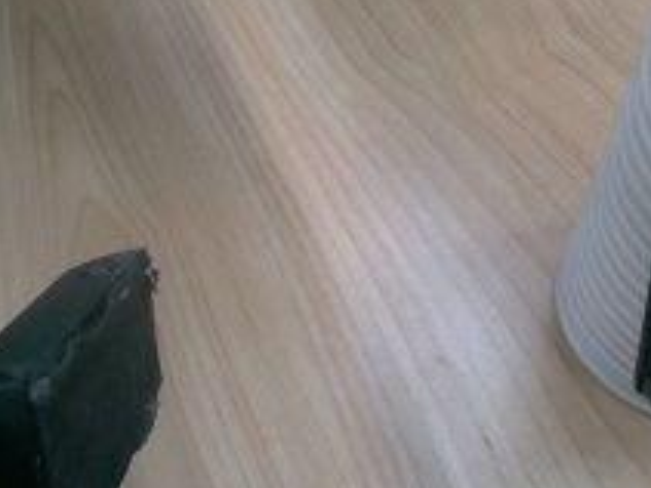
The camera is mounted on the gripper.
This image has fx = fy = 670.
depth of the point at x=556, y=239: 205 millimetres
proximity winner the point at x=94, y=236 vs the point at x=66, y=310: the point at x=66, y=310
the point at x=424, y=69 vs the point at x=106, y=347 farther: the point at x=424, y=69
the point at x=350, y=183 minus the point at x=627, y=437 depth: 55 millimetres
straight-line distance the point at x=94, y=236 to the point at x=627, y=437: 171 millimetres
